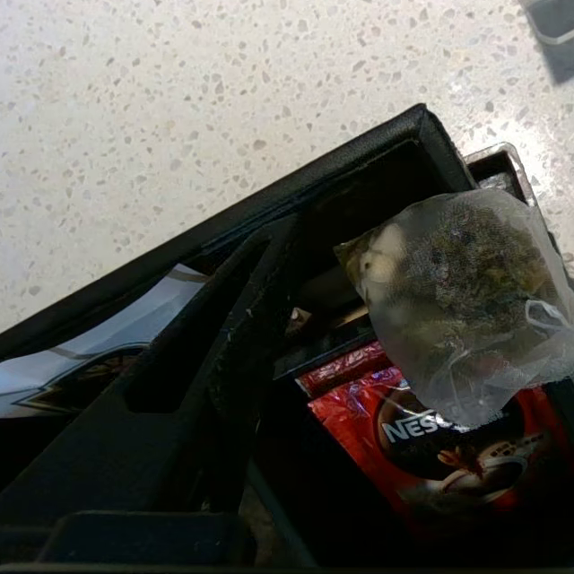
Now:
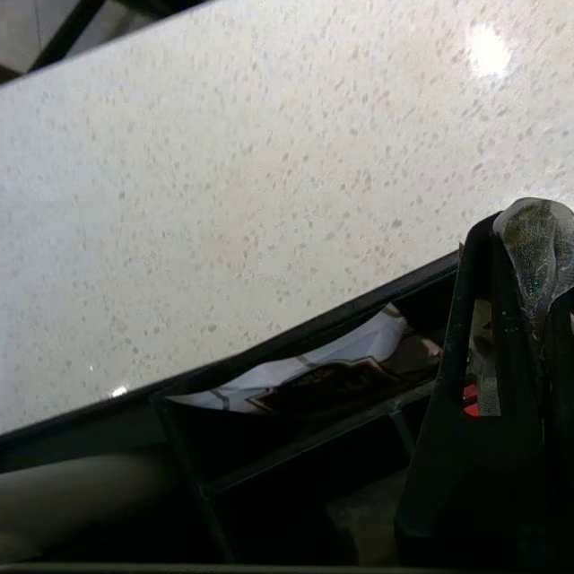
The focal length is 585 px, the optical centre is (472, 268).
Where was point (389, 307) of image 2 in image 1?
[181, 269]
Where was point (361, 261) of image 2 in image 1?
[217, 195]
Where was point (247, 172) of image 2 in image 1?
[60, 84]
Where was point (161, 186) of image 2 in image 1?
out of view
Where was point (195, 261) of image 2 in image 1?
[4, 205]
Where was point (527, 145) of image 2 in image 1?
[422, 33]
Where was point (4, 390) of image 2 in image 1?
out of view
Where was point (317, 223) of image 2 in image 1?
[157, 148]
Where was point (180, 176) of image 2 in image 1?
out of view
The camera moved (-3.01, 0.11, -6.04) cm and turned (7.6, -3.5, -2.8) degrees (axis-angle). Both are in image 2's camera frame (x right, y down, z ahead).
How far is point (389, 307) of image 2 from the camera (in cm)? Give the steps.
In image 1: (181, 269)
Lens distortion: small
Without the rotation = (181, 269) rotated by (-7.6, 3.5, 2.8) degrees = (221, 333)
Shift in x = 221 - 389 = -168 px
Pixels from centre = 221 - 472 = -251 px
Depth = (focal length · move right - pixels from centre · move ahead) / shift = (585 · (-3.01) - (-251) · (-6.04)) / (-168) = (-1760.85 - 1516.04) / (-168) = -3276.89 / (-168) = 19.5 cm
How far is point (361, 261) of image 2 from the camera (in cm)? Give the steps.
In image 1: (217, 195)
Lens distortion: small
Without the rotation = (217, 195) rotated by (-7.6, 3.5, 2.8) degrees = (262, 263)
Shift in x = 262 - 361 = -99 px
Pixels from centre = 262 - 472 = -210 px
Depth = (focal length · move right - pixels from centre · move ahead) / shift = (585 · (-3.01) - (-210) · (-6.04)) / (-99) = (-1760.85 - 1268.4) / (-99) = -3029.25 / (-99) = 30.6 cm
